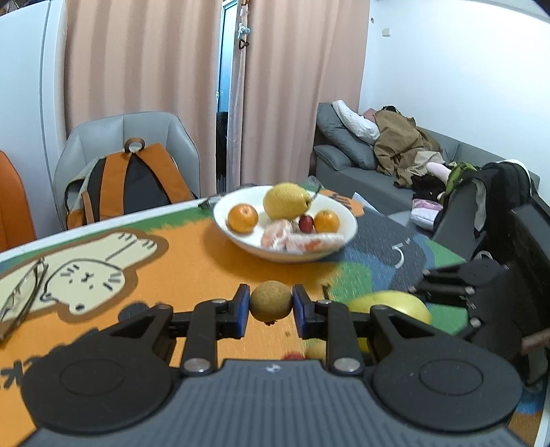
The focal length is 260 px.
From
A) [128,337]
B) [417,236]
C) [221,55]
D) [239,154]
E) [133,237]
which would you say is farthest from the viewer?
[239,154]

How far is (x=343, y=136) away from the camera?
1984 mm

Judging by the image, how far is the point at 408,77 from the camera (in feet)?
6.301

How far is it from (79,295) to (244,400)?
28.6 centimetres

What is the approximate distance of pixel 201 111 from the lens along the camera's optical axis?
1.385m

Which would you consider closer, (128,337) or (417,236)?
(128,337)

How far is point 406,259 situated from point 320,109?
2005 mm

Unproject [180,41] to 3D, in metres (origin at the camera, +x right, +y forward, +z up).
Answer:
(-0.518, 1.085, 1.065)

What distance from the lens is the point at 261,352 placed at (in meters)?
0.206

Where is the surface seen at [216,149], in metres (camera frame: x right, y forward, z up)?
(-0.384, 1.671, 0.554)

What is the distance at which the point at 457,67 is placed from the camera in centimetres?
148.9

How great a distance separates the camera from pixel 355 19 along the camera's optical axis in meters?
1.706

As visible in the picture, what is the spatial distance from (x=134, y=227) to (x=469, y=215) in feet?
3.438

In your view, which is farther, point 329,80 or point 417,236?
point 329,80

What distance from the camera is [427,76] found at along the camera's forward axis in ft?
5.801

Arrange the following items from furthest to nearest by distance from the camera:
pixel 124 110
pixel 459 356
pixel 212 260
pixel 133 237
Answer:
1. pixel 124 110
2. pixel 133 237
3. pixel 212 260
4. pixel 459 356

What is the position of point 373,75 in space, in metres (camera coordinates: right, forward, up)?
(1.075, 2.216, 1.646)

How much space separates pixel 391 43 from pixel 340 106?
3.427 feet

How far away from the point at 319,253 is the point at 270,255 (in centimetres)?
5.6

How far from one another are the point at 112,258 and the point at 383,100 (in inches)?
107.52

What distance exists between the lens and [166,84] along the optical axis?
1182 millimetres

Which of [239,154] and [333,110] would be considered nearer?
[239,154]

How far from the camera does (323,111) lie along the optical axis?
6.660ft
